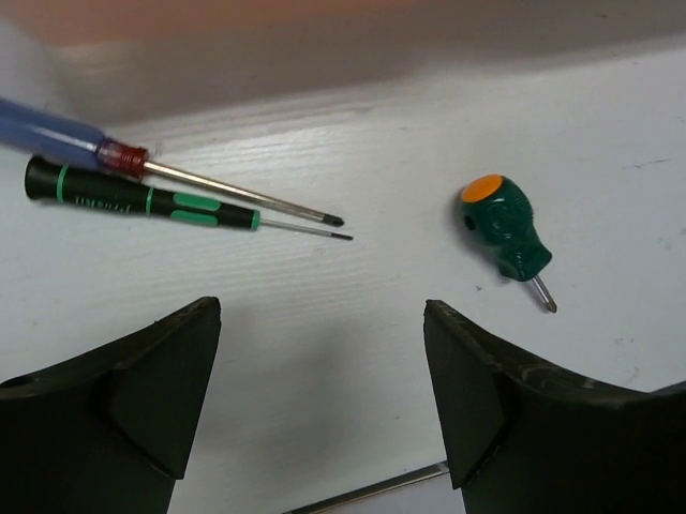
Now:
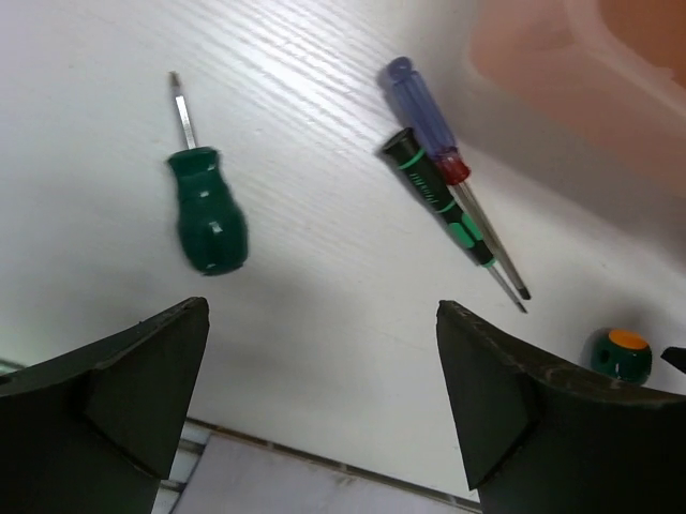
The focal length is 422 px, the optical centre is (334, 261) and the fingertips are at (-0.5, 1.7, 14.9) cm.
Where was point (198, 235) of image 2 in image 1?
out of view
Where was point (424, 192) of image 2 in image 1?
[107, 207]
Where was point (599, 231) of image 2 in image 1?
[365, 100]
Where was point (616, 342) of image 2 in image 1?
[472, 199]
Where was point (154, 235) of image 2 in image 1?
out of view
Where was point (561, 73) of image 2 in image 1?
out of view
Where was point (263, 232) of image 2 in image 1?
out of view
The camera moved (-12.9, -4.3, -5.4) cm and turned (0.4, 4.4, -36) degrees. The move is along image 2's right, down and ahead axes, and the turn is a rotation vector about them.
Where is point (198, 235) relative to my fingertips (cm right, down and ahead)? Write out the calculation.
In image 1: out of view, so can't triangulate
Estimated depth ~ 19.6 cm
Right of the camera = (x - centre x) * depth / focal length = (198 - 334) * 19.6 / 422 = -6.3 cm
Down from the camera = (y - centre y) * depth / focal length = (235 - 261) * 19.6 / 422 = -1.2 cm
From the fingertips = (right, down, depth) - fingertips = (-6.3, -1.2, 19.6) - (-0.5, 1.7, 14.9) = (-5.8, -2.9, 4.7) cm
Would closing now pinch that exact spot? no
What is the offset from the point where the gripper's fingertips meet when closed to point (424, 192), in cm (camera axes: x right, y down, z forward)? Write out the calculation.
In image 1: (107, 207)
Lens distortion: small
With the camera's turn undone = (107, 207) rotated by (-0.4, -4.4, 36) degrees = (145, 70)
Disparity in x = 145 - 424 = -279 px
Pixels from centre = 145 - 334 = -189 px
Depth = (focal length * move right - pixels from centre * move ahead) / disparity = (422 * (-12.9) - (-189) * (-5.4)) / (-279) = (-5443.8 - 1020.6) / (-279) = -6464.4 / (-279) = 23.2 cm
Right of the camera = (x - centre x) * depth / focal length = (424 - 334) * 23.2 / 422 = 4.9 cm
Down from the camera = (y - centre y) * depth / focal length = (192 - 261) * 23.2 / 422 = -3.8 cm
From the fingertips = (right, down, depth) - fingertips = (4.9, -3.8, 23.2) - (-0.5, 1.7, 14.9) = (5.4, -5.5, 8.3) cm
Would closing now pinch that exact spot? no
